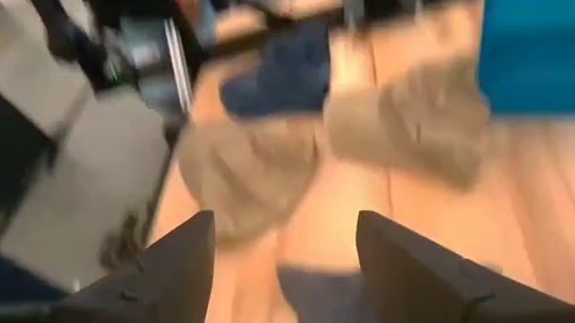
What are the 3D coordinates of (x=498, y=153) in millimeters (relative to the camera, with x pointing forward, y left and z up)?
(442, -236, 9)

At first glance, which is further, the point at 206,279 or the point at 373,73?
the point at 373,73

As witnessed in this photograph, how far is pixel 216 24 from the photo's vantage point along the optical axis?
84.6cm

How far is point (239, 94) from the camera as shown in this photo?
1.985 feet

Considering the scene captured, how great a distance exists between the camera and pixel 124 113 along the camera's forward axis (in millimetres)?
2294

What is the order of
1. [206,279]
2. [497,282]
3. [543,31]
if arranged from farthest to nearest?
[543,31], [206,279], [497,282]

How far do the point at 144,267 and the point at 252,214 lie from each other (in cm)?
40.7

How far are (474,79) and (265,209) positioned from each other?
0.295m

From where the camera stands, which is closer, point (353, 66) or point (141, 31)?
point (353, 66)

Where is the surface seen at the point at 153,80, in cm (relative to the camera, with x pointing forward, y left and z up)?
(80.8, 29.5, 17.8)

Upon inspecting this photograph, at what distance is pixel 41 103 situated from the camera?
8.953 feet

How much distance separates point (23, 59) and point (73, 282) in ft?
9.263

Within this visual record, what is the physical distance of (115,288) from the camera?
59 mm

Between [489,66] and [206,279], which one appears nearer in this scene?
[206,279]

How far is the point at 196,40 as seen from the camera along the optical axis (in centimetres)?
75.9

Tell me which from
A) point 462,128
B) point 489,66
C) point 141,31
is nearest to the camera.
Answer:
point 462,128

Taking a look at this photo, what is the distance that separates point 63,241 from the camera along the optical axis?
1.744m

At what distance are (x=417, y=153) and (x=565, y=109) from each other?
0.163 meters

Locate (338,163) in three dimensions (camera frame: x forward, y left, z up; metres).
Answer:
(0.504, -0.066, -0.002)

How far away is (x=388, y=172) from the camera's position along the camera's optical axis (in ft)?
1.546

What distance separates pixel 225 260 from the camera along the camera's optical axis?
1.520ft

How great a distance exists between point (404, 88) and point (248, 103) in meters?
0.241

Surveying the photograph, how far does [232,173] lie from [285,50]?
0.222 m
